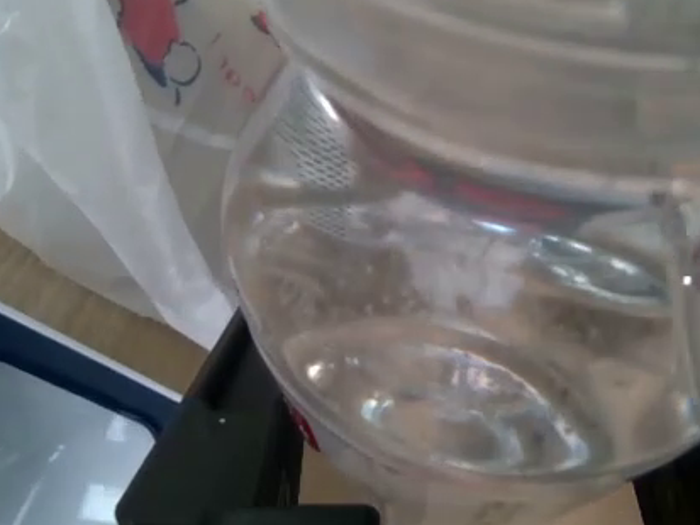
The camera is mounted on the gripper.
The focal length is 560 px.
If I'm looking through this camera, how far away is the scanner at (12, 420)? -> around 148 mm
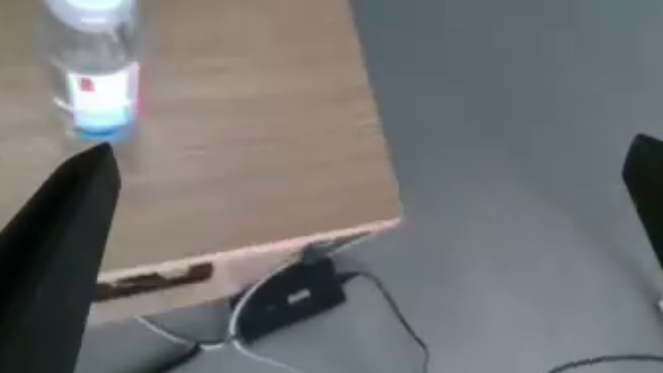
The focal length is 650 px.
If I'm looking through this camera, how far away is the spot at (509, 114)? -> around 1528 mm
